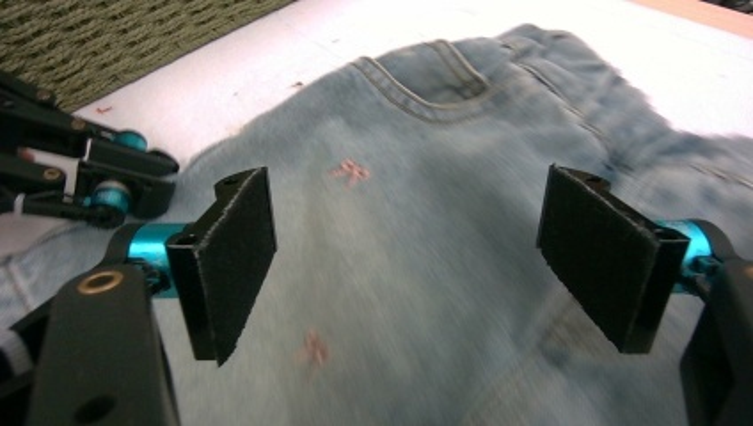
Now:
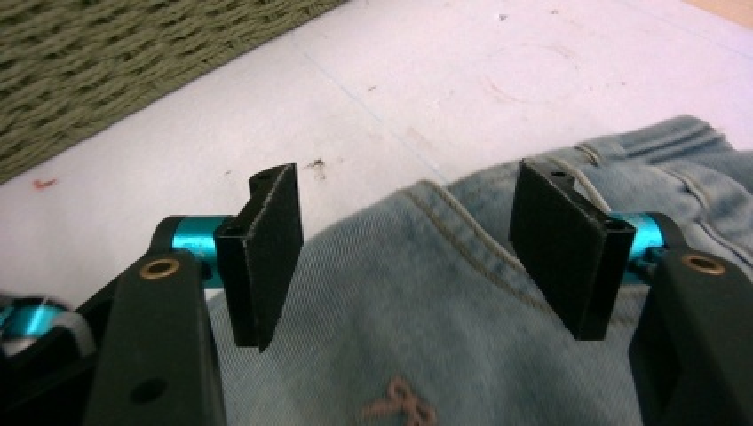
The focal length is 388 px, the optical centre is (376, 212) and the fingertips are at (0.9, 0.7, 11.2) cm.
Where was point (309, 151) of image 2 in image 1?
[292, 78]
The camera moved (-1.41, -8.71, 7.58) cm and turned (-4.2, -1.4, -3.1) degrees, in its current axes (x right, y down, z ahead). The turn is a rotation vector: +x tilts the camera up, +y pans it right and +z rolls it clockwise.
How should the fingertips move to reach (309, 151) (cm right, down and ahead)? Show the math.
Match in image 1: (292, 78)
Lens distortion: small
With the camera's turn undone = (292, 78) rotated by (4.2, 1.4, 3.1) degrees = (308, 42)
Shift in y = 42 − 151 = -109 px
Pixels from centre = 42 − 212 = -170 px
Depth = (focal length × move down − pixels from centre × move ahead) ÷ shift = (388 × (-8.71) − (-170) × 7.58) ÷ (-109) = (-3379.48 − (-1288.6)) ÷ (-109) = -2090.88 ÷ (-109) = 19.2 cm
Right of the camera = (x − centre x) × depth ÷ focal length = (309 − 376) × 19.2 ÷ 388 = -3.3 cm
Down from the camera = (y − centre y) × depth ÷ focal length = (151 − 212) × 19.2 ÷ 388 = -3.0 cm
Offset = (right, down, depth) − fingertips = (-3.3, -3.0, 19.2) − (0.9, 0.7, 11.2) = (-4.2, -3.7, 8.0) cm
Between the fingers? no
